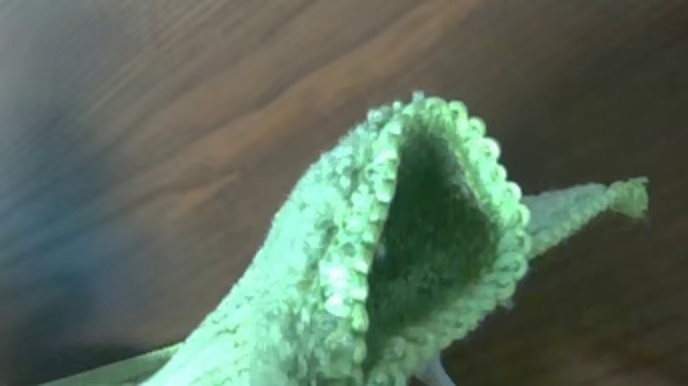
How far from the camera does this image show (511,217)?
10.1 cm

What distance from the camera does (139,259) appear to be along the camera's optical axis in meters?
0.256

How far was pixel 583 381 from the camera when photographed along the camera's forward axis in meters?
0.155

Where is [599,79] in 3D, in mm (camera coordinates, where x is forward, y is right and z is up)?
(167, 65, 29)

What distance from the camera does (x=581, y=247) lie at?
16.1 centimetres

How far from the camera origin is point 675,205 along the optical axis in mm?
151

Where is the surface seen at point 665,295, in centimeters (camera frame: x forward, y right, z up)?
(14.9, 7.1, -2.2)

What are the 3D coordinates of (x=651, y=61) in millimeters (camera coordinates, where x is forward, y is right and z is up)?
(161, 75, 32)

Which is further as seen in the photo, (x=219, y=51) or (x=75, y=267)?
(x=75, y=267)

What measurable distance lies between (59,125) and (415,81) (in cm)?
20.2

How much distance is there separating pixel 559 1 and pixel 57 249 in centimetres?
23.5

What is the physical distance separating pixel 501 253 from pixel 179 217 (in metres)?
0.171

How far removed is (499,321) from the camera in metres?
0.169

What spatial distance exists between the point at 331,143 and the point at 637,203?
95 mm

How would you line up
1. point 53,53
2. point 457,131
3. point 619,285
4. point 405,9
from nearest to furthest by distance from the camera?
point 457,131, point 619,285, point 405,9, point 53,53

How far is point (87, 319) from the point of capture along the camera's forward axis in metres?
0.267

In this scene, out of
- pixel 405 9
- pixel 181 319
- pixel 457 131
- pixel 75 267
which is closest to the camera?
pixel 457 131

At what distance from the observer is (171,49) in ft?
0.909

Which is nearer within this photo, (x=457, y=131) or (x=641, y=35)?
(x=457, y=131)

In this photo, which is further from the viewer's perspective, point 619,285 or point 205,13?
point 205,13

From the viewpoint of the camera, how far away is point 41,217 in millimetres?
306

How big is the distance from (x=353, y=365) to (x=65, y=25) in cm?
32.1
